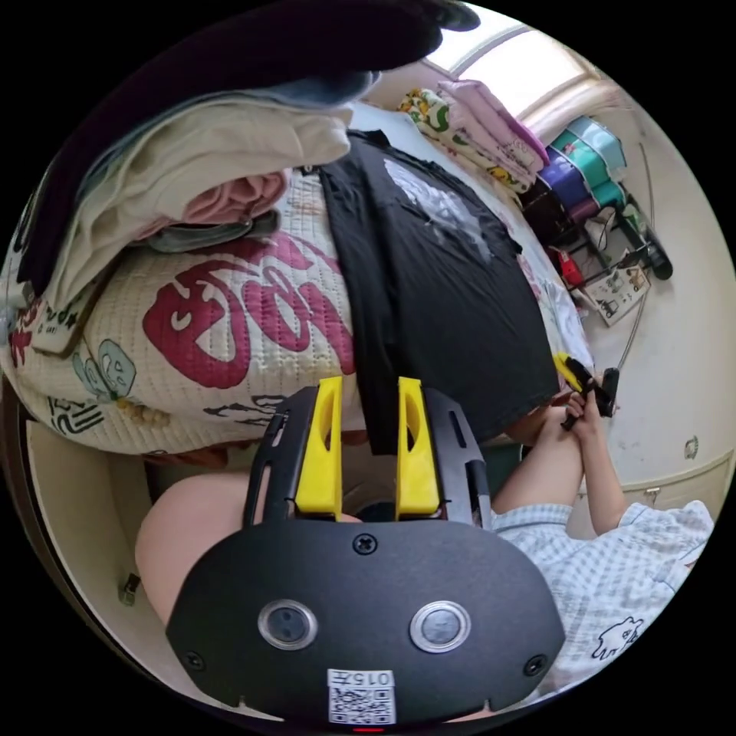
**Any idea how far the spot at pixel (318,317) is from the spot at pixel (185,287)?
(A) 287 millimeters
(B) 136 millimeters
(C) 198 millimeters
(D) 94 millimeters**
(B) 136 millimeters

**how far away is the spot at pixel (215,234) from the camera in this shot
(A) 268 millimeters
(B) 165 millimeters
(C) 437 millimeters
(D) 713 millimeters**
(B) 165 millimeters

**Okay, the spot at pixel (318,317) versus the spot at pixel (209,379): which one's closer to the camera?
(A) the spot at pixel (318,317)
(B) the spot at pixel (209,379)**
(B) the spot at pixel (209,379)

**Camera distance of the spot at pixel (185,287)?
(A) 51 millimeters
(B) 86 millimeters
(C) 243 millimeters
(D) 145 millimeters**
(D) 145 millimeters

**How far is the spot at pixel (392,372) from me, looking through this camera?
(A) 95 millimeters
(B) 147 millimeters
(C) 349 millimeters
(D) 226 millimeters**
(D) 226 millimeters

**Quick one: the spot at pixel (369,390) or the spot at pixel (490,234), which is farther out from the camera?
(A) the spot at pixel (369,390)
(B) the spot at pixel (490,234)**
(B) the spot at pixel (490,234)

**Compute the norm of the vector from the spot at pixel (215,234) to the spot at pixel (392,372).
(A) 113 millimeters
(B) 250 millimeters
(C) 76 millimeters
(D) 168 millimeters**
(B) 250 millimeters

